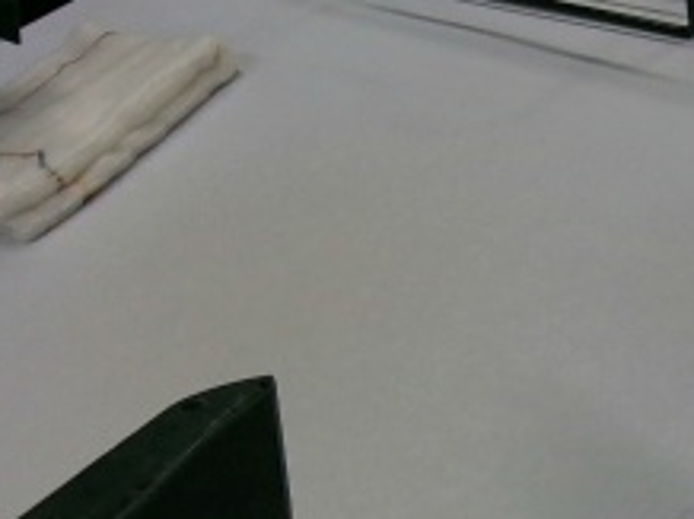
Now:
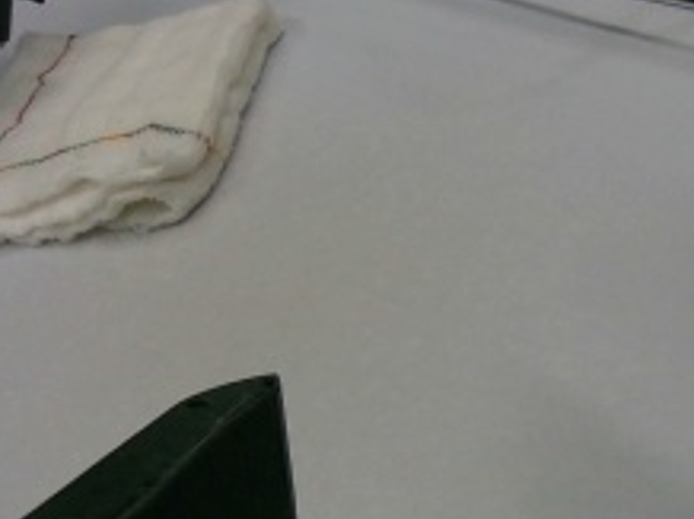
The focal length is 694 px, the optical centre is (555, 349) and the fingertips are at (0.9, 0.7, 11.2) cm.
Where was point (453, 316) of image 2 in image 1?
[435, 322]
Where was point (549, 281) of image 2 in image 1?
[526, 291]
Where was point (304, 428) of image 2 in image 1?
[293, 425]
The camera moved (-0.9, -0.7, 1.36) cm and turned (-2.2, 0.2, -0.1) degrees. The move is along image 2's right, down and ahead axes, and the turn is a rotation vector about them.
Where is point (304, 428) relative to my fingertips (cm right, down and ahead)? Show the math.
In image 1: (293, 425)
Lens distortion: small
Corrected for the turn = (293, 425) rotated by (2.2, -0.2, 0.1) degrees = (291, 398)
Parallax in y = 398 - 428 = -30 px
Pixels from centre = 398 - 349 = 49 px
Depth = (focal length × move down - pixels from centre × move ahead) / parallax = (694 × (-0.7) - 49 × 1.36) / (-30) = (-485.8 - 66.64) / (-30) = -552.44 / (-30) = 18.4 cm
Right of the camera = (x - centre x) × depth / focal length = (304 - 555) × 18.4 / 694 = -6.7 cm
Down from the camera = (y - centre y) × depth / focal length = (428 - 349) × 18.4 / 694 = 2.1 cm
From the fingertips = (right, down, depth) - fingertips = (-6.7, 2.1, 18.4) - (0.9, 0.7, 11.2) = (-7.6, 1.4, 7.2) cm
Between the fingers? no
